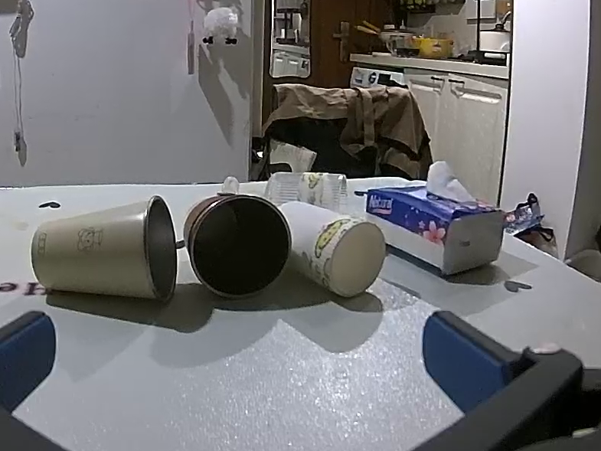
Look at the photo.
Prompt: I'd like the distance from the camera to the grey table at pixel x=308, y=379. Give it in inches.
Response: 12.9

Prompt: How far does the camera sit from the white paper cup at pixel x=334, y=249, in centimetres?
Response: 42.4

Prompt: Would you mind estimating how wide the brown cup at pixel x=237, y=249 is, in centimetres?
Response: 8.2

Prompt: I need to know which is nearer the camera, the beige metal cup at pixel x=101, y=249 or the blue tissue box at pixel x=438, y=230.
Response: beige metal cup

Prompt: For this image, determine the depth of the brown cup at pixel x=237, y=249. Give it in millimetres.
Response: 439

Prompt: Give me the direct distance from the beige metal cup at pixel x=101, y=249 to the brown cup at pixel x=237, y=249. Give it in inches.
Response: 4.1

